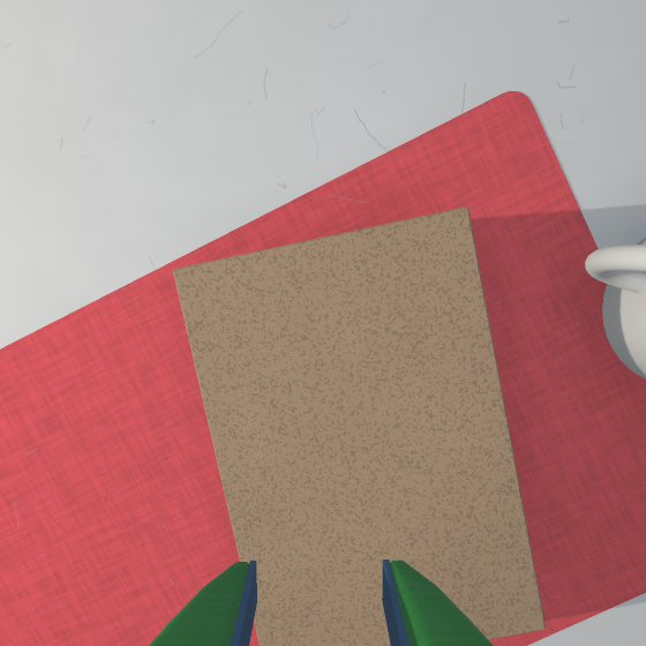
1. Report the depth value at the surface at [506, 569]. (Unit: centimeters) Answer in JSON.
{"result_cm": 21.9}
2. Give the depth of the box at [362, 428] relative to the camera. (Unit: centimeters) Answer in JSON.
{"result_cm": 21.5}
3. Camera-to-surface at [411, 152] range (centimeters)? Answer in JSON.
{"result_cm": 25.6}
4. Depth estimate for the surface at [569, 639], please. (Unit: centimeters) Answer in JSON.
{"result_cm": 27.6}
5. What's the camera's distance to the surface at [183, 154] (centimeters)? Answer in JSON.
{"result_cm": 25.8}
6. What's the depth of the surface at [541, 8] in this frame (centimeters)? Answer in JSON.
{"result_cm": 25.0}
